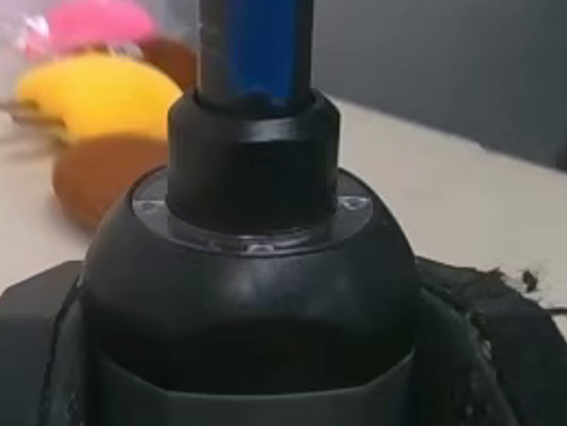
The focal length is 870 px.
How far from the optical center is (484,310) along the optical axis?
0.271ft

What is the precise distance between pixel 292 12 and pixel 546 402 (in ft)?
0.127

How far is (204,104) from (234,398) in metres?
0.027

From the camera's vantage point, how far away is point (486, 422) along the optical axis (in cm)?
7.4

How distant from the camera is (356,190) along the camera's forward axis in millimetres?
91

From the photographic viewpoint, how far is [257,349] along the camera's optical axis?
76 millimetres

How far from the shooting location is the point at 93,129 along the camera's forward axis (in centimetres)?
51.1

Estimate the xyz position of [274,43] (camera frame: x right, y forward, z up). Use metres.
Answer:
(-0.001, 0.077, 0.015)

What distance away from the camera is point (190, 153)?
0.081 metres

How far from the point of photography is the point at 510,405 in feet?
0.233

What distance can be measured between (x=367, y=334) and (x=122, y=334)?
22 millimetres

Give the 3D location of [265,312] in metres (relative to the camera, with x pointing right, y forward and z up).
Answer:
(-0.002, 0.076, -0.009)

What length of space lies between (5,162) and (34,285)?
431mm

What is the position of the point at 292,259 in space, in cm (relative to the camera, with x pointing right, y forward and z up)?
(0.1, 7.8, -0.4)

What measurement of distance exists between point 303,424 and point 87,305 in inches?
0.94

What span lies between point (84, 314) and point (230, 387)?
1.7cm

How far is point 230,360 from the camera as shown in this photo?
7.7 centimetres

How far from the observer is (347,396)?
0.080 meters
